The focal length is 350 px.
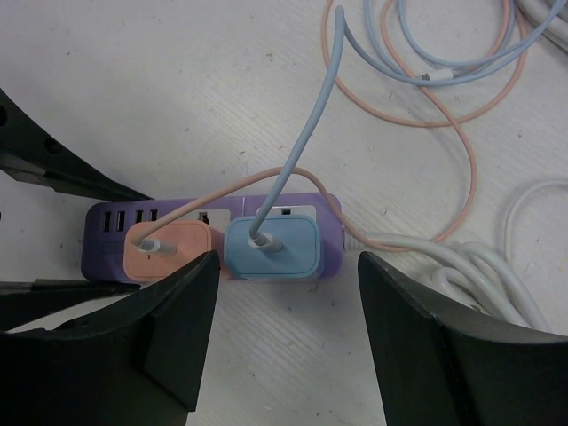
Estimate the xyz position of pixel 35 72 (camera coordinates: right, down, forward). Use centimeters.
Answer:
(-19.8, -11.3, 26.7)

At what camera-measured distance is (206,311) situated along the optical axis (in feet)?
0.419

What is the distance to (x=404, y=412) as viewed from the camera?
0.091m

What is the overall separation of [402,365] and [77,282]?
0.593 ft

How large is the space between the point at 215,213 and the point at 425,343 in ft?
0.487

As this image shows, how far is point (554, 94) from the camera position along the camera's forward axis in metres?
0.208

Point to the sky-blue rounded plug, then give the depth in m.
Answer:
(273, 254), 0.143 m

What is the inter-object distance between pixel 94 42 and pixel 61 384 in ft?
0.937

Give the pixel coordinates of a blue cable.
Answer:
(319, 114)

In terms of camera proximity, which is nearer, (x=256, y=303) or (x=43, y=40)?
(x=256, y=303)

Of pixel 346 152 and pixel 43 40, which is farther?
pixel 43 40

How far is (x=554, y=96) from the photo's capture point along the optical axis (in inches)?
8.18

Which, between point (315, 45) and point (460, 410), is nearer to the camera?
point (460, 410)

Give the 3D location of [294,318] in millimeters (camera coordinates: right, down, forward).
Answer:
(2, 63, 221)

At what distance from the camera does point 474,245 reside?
207 mm

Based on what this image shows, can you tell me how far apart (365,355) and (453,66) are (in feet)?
0.619

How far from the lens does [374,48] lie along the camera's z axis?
22.7 cm

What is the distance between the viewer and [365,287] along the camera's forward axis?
5.35 inches

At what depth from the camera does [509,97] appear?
0.695ft
